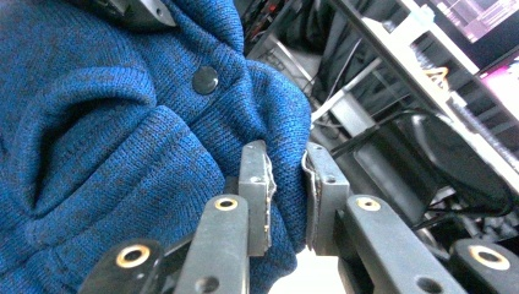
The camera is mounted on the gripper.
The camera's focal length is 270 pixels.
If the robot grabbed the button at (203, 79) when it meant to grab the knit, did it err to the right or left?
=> right
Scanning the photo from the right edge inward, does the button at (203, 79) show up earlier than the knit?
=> yes
